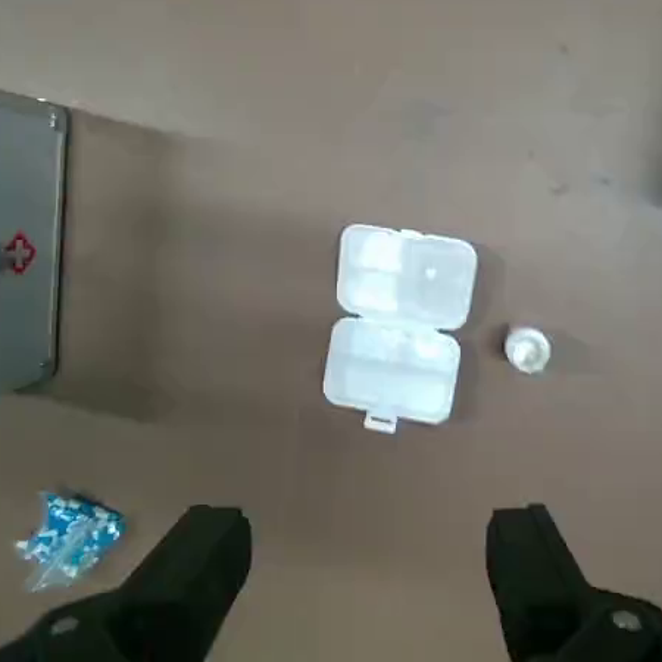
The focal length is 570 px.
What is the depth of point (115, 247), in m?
0.510
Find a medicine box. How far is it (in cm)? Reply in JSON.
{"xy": [399, 324], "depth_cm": 47.5}
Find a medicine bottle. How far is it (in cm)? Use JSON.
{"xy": [525, 349], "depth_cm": 43.4}
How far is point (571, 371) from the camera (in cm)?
48.0
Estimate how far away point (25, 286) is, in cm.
47.7
